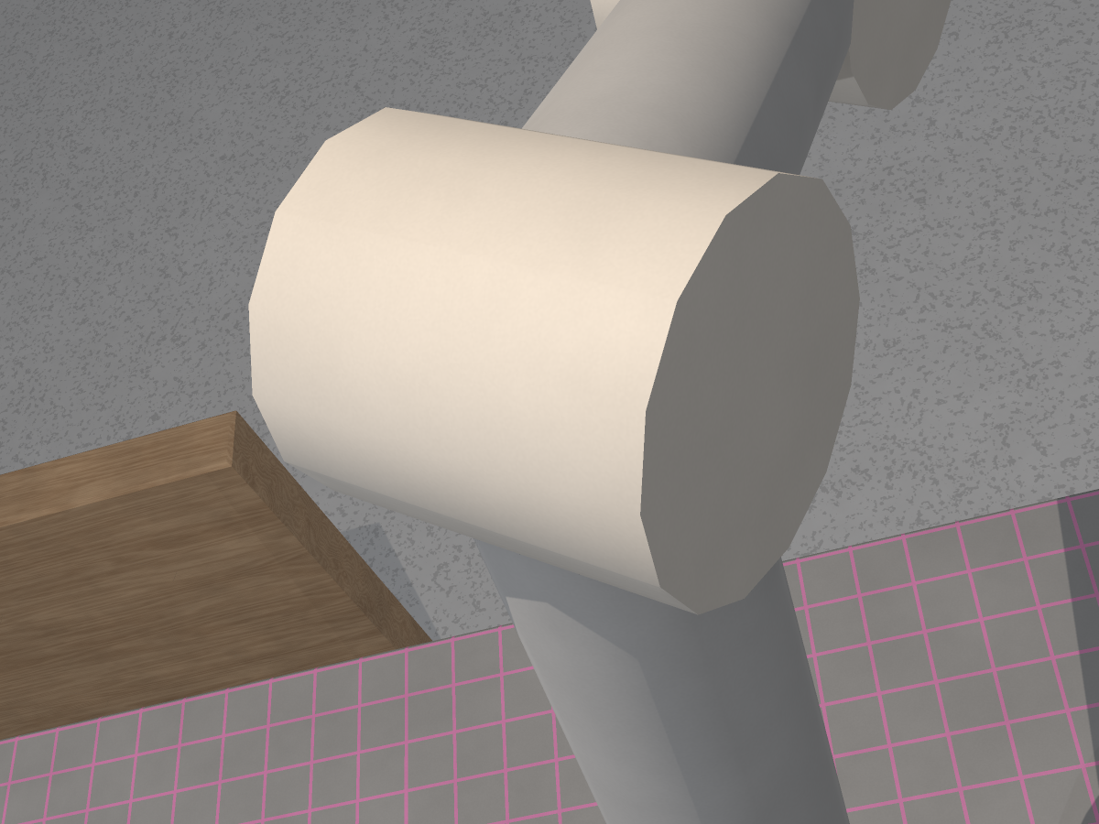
What is the Euclidean distance between the point at (484, 181) and the point at (781, 723) (inches)?
Answer: 6.3 inches.
At what distance from the camera does the point at (781, 723) appear (inches)?
Answer: 15.0 inches.
distance from camera to the point at (349, 363) (inches)?
Answer: 11.8 inches.
Is the point at (467, 262) less than 20 inches out from the lens? (yes/no)
Answer: Yes.
how far is the point at (362, 268) from the point at (377, 507) in real life
Give it in inches.
Answer: 73.9 inches.
Need to know if the point at (362, 268) is further from the camera than the point at (377, 507). (yes/no)
Answer: No.
Estimate the camera's range to the point at (484, 181). Give it in inches.
Answer: 11.6 inches.
